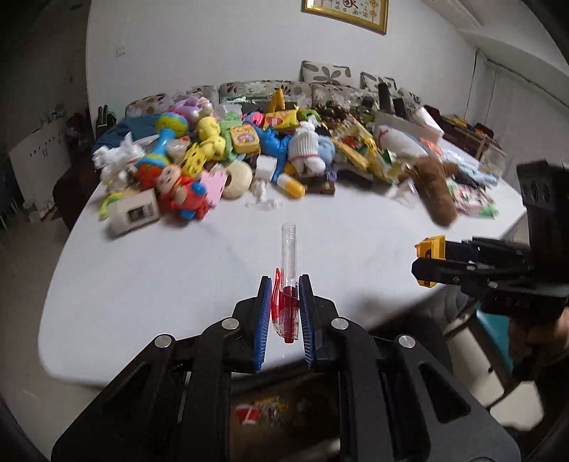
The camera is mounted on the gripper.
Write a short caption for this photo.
A gripper reaches over a white table piled with toys and odds and ends.
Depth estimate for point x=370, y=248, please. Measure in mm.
Roughly 272 mm
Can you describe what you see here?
I see a white table with a colourful heap of toys, packets and other items at its far side, a clear tube with red at its lower end between the dark jaws in front, and another gripper holding a small yellow-orange object on the right.
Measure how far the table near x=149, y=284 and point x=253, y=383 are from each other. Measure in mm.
Roughly 154 mm
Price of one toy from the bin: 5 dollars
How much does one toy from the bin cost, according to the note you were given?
One toy from the bin costs 5 dollars.
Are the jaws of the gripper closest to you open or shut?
Open
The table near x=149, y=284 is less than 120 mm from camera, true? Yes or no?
No
